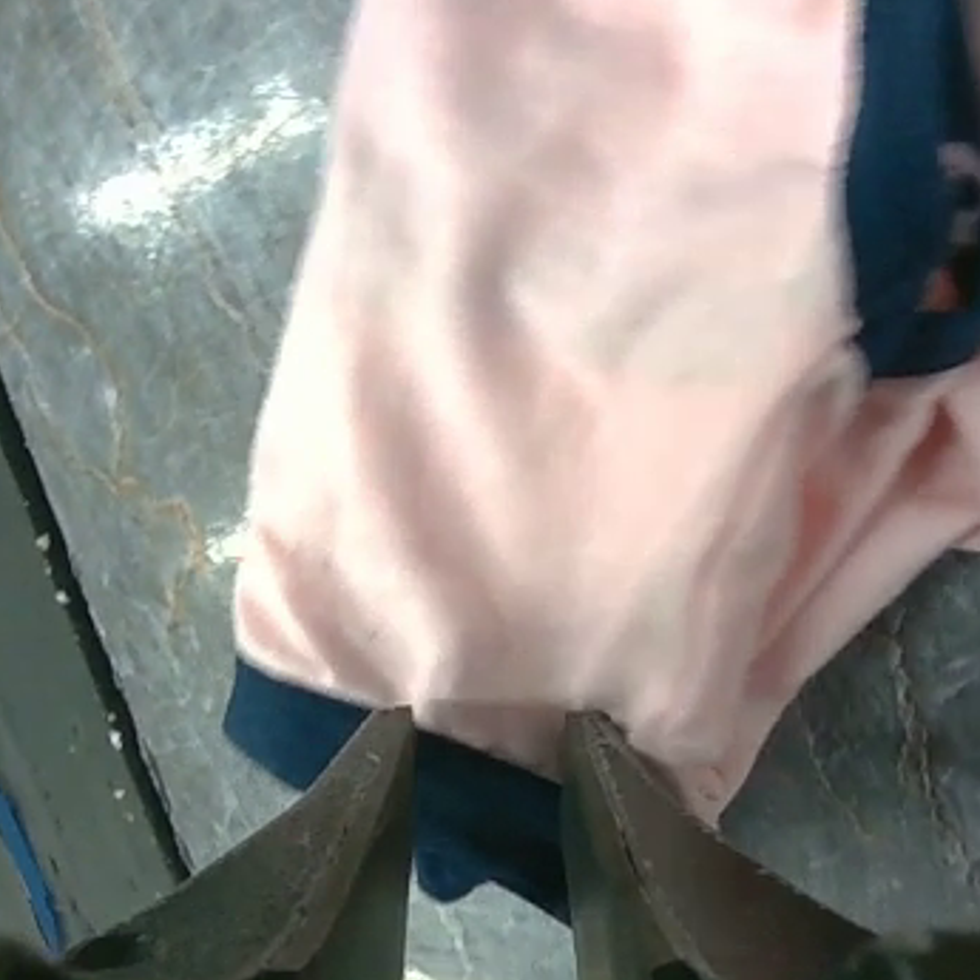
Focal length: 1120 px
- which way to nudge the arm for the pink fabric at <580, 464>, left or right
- right
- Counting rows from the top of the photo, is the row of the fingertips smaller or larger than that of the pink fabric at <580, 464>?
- larger
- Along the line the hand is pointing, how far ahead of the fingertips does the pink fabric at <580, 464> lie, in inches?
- approx. 0.4 inches
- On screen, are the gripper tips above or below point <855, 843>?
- above
